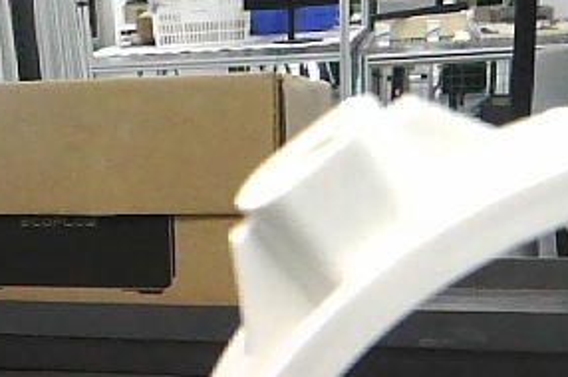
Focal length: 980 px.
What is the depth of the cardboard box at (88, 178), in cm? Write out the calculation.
Actual span ≈ 21.8 cm
Opposite edges: (85, 82), (94, 300)
Apparent span = √((94 − 85)² + (300 − 82)²) = 218 px
Depth = focal length × actual span ÷ apparent span = 980 × 21.8 ÷ 218 = 98.0 cm
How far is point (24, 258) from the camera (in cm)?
102.0
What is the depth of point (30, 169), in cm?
99.5
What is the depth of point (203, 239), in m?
0.97
